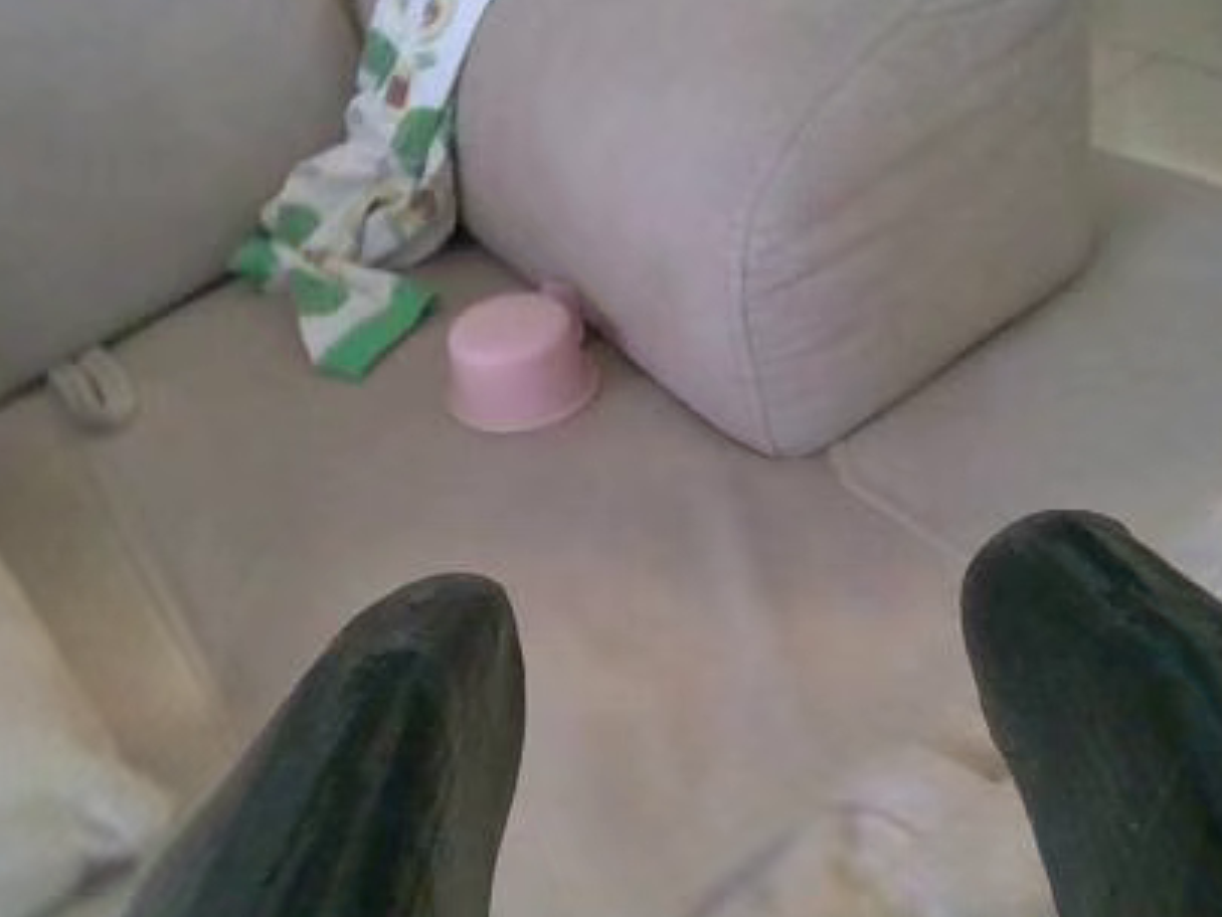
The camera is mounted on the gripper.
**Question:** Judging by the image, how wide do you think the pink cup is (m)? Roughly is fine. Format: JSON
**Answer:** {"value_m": 0.07}

